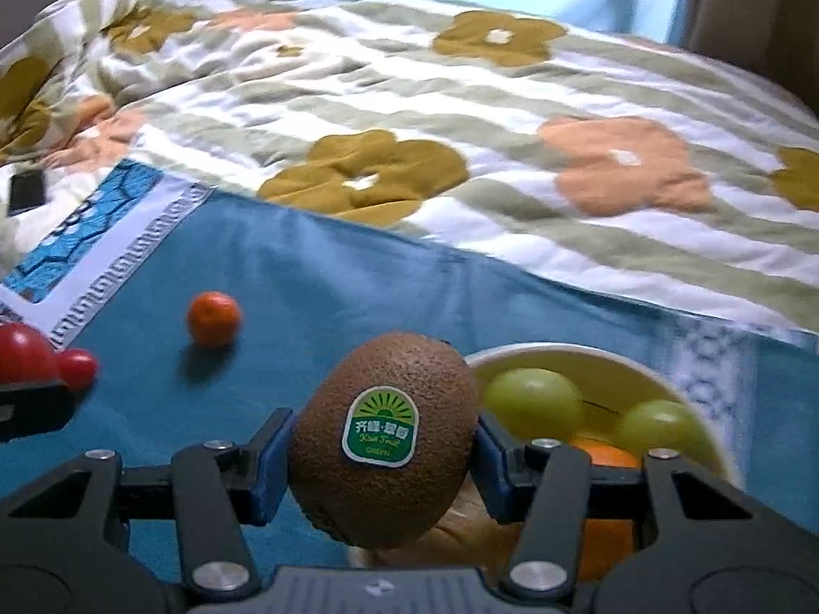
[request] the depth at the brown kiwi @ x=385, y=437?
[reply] 11 centimetres
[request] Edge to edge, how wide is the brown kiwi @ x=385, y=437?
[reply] 4 centimetres
